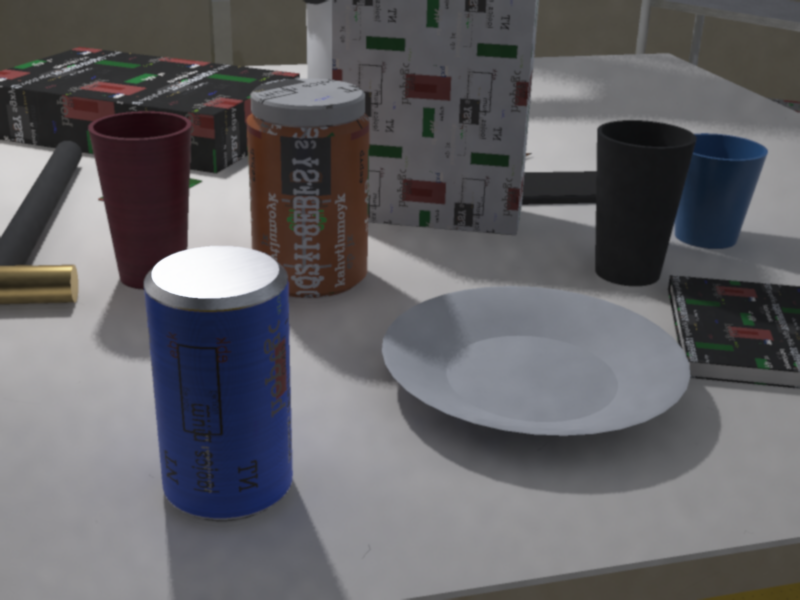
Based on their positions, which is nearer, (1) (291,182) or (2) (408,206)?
(1) (291,182)

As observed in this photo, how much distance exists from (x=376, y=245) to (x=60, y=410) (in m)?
0.31

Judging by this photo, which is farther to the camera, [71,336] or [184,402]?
[71,336]

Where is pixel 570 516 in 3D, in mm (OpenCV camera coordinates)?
(86, 109, 509)

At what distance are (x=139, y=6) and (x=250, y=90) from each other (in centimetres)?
289.8

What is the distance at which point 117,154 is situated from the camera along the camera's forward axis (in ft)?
2.23

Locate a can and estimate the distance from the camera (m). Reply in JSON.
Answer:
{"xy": [221, 380], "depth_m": 0.459}

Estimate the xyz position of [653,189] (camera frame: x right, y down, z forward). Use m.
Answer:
(0.179, -0.078, 0.717)

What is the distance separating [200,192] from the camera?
917 millimetres

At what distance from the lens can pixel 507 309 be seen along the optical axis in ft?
2.26

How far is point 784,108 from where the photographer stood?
48.68 inches

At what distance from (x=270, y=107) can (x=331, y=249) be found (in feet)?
0.35

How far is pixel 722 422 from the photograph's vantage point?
59.2 cm

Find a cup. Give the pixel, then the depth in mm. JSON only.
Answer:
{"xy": [718, 190], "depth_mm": 799}

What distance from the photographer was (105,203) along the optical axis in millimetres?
711

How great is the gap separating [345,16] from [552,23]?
10.010ft

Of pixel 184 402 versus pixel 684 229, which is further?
pixel 684 229

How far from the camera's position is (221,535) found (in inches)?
19.24

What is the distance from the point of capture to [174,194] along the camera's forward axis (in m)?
0.70
